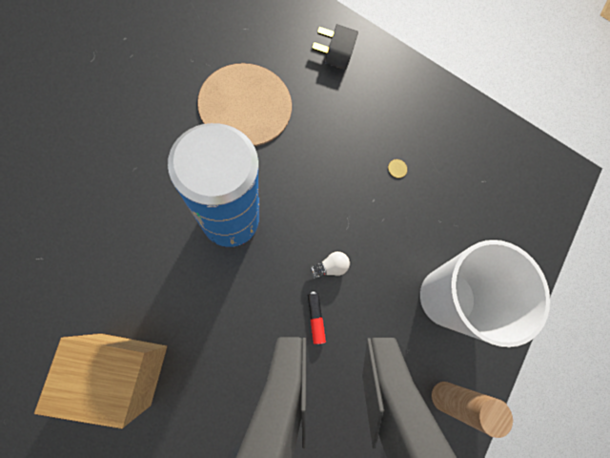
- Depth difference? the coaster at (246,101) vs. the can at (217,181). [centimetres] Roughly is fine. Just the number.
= 16
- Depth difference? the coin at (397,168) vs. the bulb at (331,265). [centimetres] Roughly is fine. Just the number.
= 5
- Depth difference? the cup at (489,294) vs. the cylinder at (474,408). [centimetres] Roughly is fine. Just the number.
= 7
